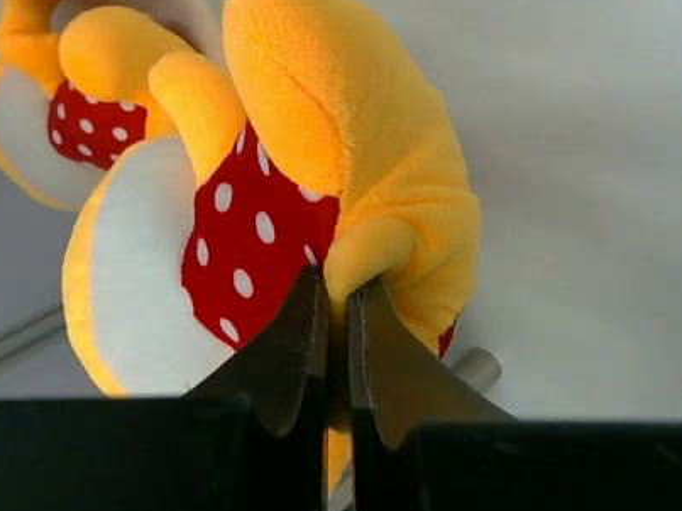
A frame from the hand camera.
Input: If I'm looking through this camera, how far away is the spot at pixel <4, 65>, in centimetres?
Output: Looks like 36.5 centimetres.
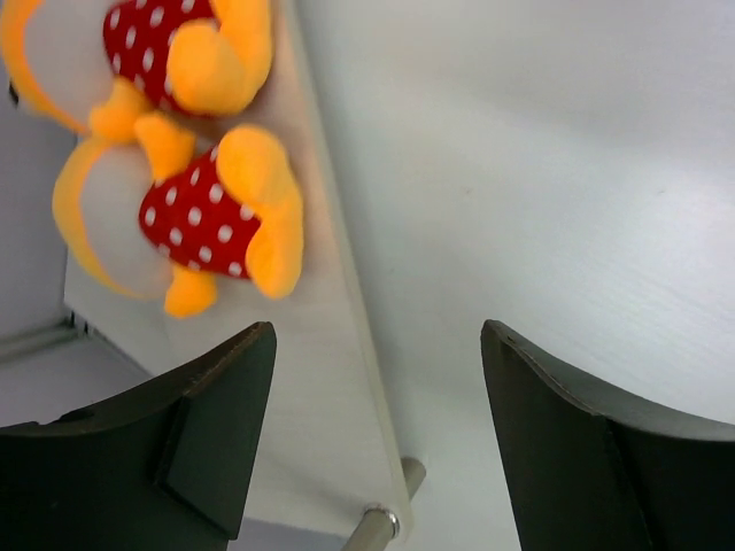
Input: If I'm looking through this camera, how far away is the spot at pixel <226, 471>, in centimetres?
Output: Looks like 10.5 centimetres.
